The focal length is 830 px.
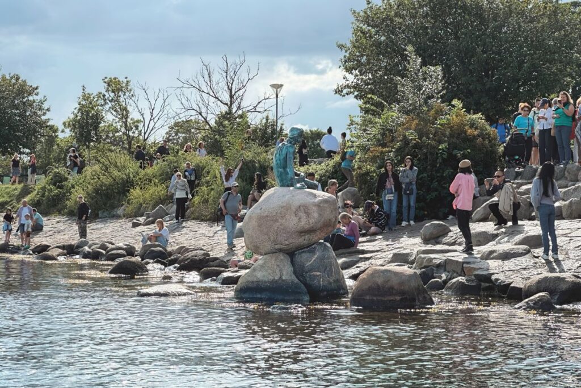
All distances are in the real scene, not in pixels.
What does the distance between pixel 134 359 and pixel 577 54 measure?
4290 cm

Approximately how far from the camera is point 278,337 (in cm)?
1109

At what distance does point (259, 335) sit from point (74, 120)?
49.5 metres

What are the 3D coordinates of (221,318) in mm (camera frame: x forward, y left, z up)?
(12688, 1058, -1907)

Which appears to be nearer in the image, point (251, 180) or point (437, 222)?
point (437, 222)

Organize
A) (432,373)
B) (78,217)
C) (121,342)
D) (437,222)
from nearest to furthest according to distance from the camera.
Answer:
(432,373) → (121,342) → (437,222) → (78,217)

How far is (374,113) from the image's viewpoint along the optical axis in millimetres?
37656

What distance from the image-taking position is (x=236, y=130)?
32625mm

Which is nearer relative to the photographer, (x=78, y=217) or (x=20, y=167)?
(x=78, y=217)

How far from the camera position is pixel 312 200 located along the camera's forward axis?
47.5 ft

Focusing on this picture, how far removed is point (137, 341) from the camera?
1098cm

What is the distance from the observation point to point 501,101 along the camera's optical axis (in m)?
43.2

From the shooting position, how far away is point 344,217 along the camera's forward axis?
19125 millimetres

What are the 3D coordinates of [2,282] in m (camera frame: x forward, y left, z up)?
(18.39, 6.40, -1.96)

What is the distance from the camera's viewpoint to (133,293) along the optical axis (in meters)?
15.9

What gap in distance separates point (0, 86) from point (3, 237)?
29532 mm

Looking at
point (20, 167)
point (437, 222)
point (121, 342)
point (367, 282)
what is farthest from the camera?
point (20, 167)

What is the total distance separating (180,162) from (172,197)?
2.01 meters

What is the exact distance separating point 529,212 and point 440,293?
563cm

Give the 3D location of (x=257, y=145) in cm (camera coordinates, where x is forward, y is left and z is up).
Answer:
(3186, 128, 188)

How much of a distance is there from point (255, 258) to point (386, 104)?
33.3ft

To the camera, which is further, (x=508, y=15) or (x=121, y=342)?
(x=508, y=15)

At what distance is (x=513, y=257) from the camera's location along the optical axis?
15.9m
